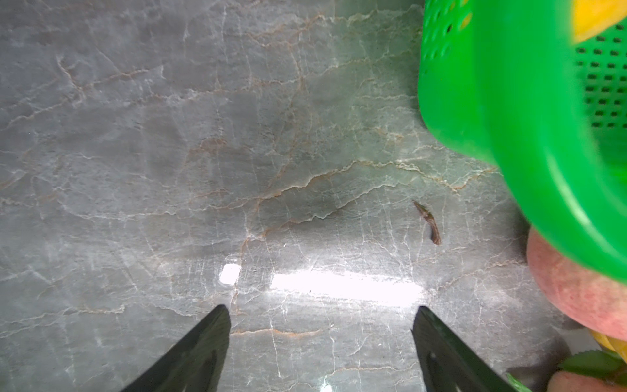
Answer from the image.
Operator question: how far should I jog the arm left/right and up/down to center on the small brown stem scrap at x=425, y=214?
Right: 7 centimeters and up: 1 centimeter

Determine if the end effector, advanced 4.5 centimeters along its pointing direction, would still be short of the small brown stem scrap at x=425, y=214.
Yes

